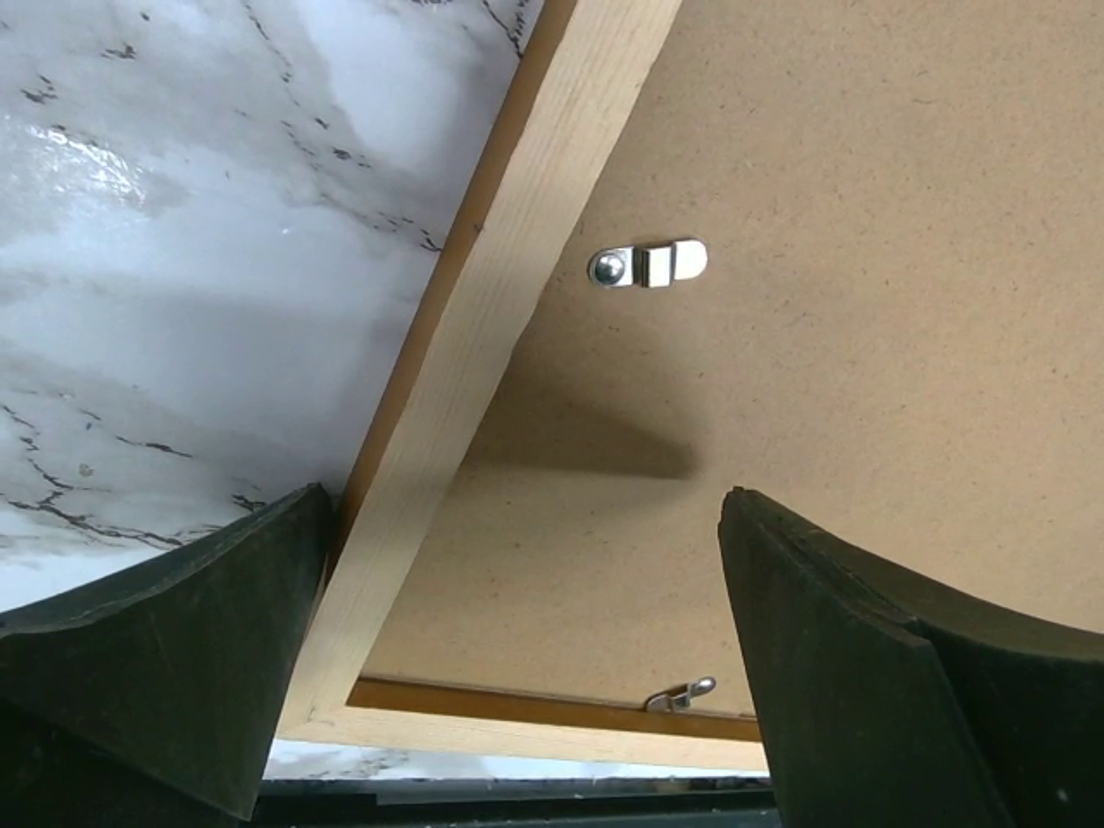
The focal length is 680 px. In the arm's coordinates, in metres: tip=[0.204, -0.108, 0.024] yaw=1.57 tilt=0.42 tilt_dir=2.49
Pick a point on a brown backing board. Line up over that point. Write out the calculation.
Brown backing board: at (884, 349)
Where the gripper would land: (518, 481)
Gap right in the picture ≈ 0.089 m
Gap up in the picture ≈ 0.024 m
Picture right, in the arm's axes = (cos(yaw), sin(yaw)) = (cos(1.57), sin(1.57)) = (0.001, 1.000)
Picture up, in the arm's axes = (-sin(yaw), cos(yaw)) = (-1.000, 0.001)
Move = gap right · picture right + gap up · picture up = 0.089 · (0.001, 1.000) + 0.024 · (-1.000, 0.001) = (-0.024, 0.089) m
New position = tip + move = (0.204, -0.108) + (-0.024, 0.089) = (0.180, -0.019) m
Distance to move = √((-0.024)² + 0.089²) = 0.092 m
Lined up before moving (within 0.02 m)? 0.092 ≥ 0.02, so no
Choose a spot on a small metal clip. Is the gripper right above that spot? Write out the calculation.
Small metal clip: at (677, 699)
Where the gripper would land: (518, 481)
Gap right in the picture ≈ 0.048 m
Gap up in the picture ≈ -0.097 m
Picture right, in the arm's axes = (cos(yaw), sin(yaw)) = (cos(1.57), sin(1.57)) = (0.001, 1.000)
Picture up, in the arm's axes = (-sin(yaw), cos(yaw)) = (-1.000, 0.001)
Move = gap right · picture right + gap up · picture up = 0.048 · (0.001, 1.000) + (-0.097) · (-1.000, 0.001) = (0.097, 0.048) m
New position = tip + move = (0.204, -0.108) + (0.097, 0.048) = (0.301, -0.060) m
Distance to move = √(0.097² + 0.048²) = 0.108 m
Lined up (within 0.02 m)? 0.108 ≥ 0.02, so no
